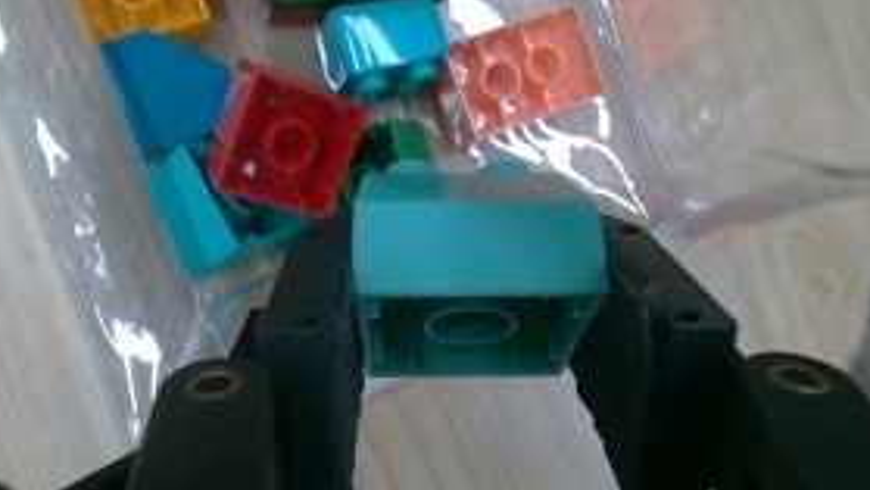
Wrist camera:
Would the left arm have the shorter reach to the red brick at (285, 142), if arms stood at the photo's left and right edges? yes
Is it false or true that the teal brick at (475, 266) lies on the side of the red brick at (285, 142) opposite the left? true
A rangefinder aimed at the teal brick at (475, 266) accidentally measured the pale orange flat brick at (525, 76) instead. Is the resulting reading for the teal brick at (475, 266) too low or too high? too high
